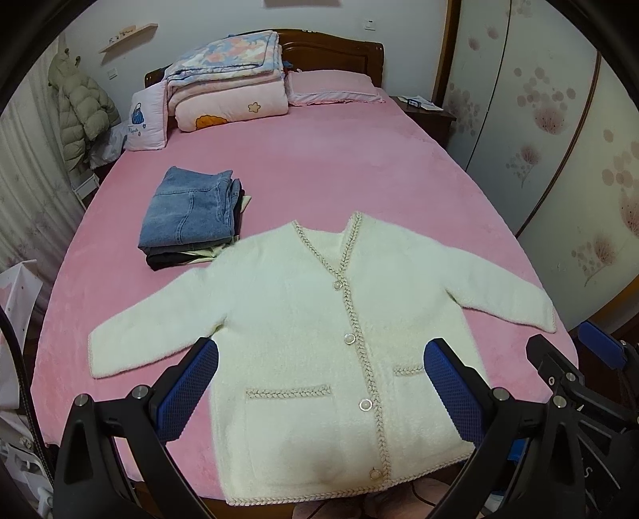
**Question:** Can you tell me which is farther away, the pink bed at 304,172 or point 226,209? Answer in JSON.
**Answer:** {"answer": "pink bed at 304,172"}

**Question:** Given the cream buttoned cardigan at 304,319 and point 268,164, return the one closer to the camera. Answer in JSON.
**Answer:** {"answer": "cream buttoned cardigan at 304,319"}

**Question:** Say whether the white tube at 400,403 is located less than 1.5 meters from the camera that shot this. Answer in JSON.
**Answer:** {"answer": null}

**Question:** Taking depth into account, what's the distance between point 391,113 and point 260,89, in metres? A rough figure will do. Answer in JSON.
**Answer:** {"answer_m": 0.75}

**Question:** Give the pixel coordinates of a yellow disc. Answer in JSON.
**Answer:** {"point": null}

